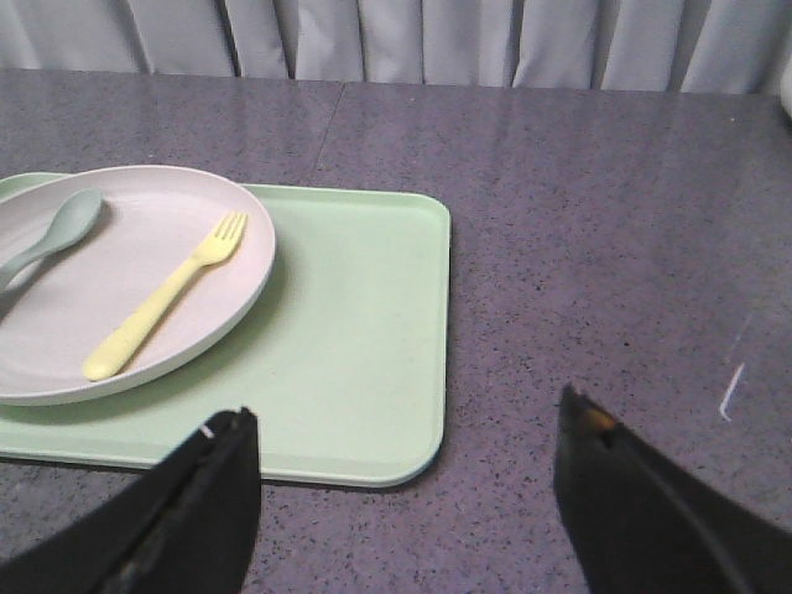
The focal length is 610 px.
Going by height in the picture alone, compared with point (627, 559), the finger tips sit higher.
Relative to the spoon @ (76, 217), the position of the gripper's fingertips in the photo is lower.
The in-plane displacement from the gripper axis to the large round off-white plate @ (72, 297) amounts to 21.6 centimetres to the left and 8.1 centimetres down.
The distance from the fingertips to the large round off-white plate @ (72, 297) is 36.1 centimetres.
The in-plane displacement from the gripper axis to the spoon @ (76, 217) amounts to 23.7 centimetres to the left and 4.2 centimetres down.
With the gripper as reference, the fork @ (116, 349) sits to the left.
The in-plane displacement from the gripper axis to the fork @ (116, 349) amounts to 16.6 centimetres to the left and 9.2 centimetres down.
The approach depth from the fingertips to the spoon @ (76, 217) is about 33.9 centimetres.
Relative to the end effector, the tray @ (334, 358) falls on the left.
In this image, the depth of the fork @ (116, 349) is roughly 36.0 centimetres.
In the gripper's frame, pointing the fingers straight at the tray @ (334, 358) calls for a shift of 4.0 centimetres to the left and 10.2 centimetres down.
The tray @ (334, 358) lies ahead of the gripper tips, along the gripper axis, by 23.2 centimetres.
